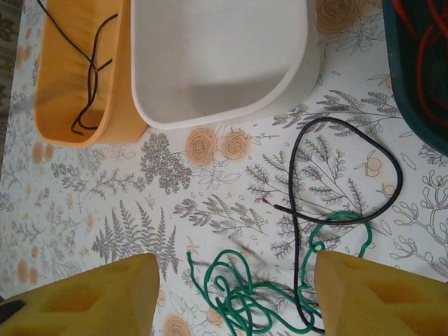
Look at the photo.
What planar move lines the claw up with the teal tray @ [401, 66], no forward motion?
8.3 cm to the right and 5.0 cm up, roughly.
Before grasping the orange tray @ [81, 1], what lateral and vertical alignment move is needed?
The move is 20.4 cm to the left and 9.2 cm up.
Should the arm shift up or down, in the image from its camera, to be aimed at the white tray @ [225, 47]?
Should be up.
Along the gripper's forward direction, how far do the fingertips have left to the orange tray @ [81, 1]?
37.6 cm in the pointing direction.
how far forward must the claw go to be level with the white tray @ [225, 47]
I'd say 23.5 cm.
